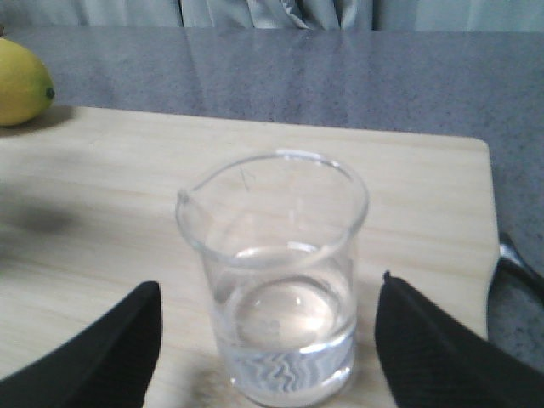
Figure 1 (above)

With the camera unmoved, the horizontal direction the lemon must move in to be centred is right.
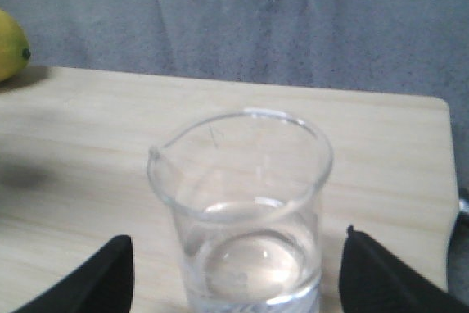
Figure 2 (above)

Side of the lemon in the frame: left.
